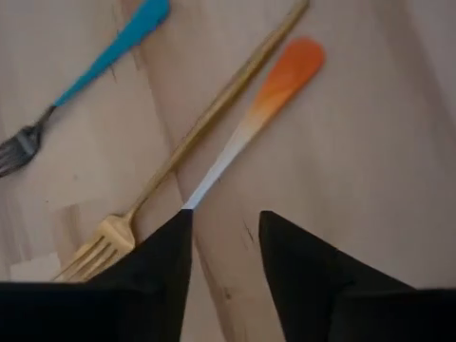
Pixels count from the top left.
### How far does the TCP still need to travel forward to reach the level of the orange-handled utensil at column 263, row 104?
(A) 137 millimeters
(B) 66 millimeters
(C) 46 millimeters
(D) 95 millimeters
B

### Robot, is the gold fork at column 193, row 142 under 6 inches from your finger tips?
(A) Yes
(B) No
A

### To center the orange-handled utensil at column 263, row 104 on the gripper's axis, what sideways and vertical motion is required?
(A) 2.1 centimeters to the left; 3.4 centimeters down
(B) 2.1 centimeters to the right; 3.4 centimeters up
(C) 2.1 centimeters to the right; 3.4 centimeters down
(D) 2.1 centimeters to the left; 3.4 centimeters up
B

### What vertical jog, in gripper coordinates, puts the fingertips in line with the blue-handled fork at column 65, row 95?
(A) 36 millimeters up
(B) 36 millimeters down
A

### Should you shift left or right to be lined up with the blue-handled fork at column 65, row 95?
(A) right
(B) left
B

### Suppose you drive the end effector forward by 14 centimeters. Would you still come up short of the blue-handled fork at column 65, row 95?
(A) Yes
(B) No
B

